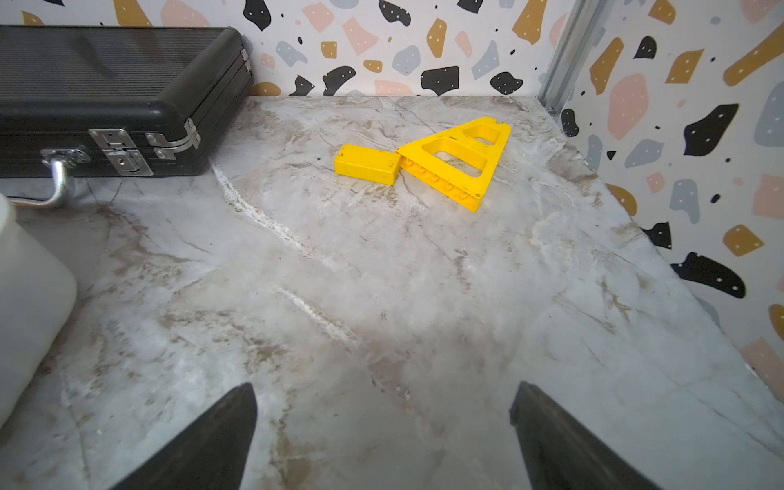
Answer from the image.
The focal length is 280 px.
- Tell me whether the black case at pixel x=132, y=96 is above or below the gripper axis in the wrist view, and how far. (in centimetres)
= 9 up
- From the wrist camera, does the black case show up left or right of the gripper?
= left
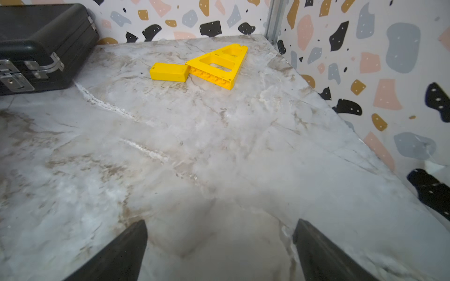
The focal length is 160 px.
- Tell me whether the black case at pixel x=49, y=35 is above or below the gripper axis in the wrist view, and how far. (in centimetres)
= 11 up
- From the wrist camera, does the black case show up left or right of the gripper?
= left
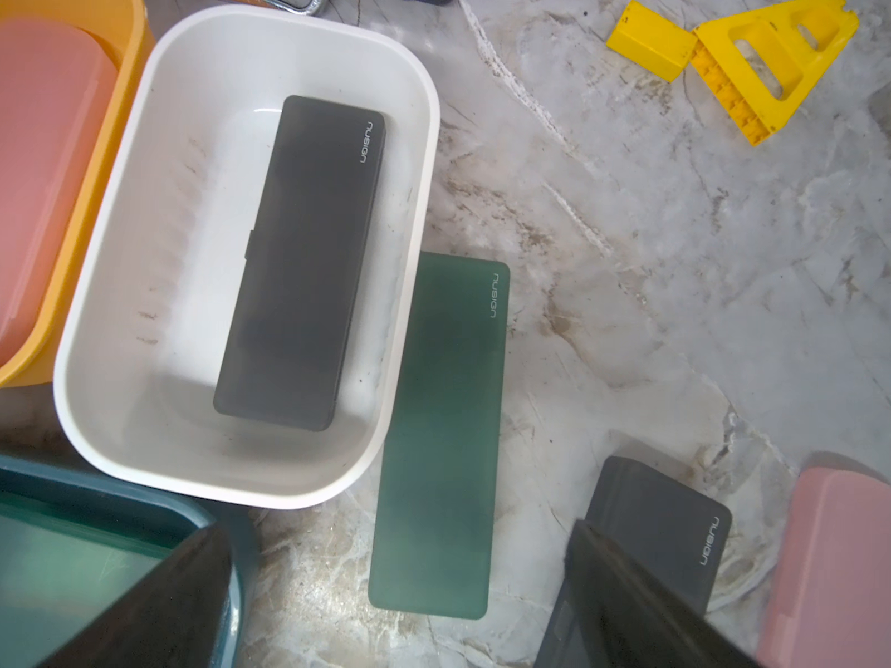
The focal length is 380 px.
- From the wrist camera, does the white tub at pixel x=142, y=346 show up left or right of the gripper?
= left
